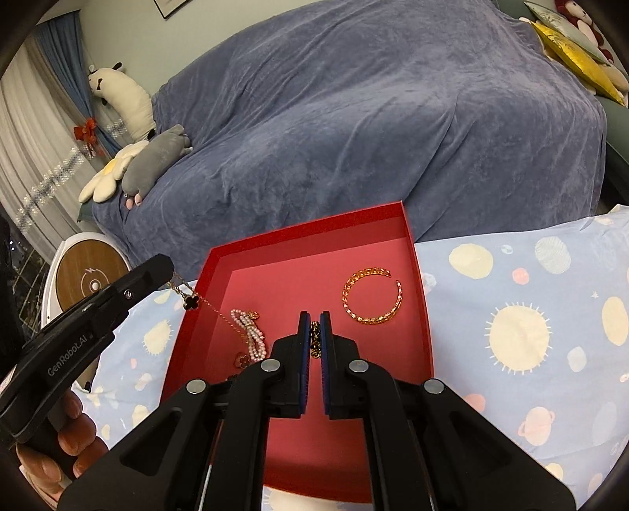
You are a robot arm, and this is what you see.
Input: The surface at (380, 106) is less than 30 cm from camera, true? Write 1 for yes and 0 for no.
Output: 0
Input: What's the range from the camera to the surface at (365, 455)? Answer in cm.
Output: Approximately 13.4 cm
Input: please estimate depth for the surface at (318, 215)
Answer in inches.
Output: Approximately 27.1 in
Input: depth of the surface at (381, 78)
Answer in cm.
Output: Approximately 66.0 cm
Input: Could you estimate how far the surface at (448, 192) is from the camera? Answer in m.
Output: Approximately 0.556 m
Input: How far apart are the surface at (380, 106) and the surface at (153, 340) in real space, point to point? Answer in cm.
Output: Approximately 71.0 cm
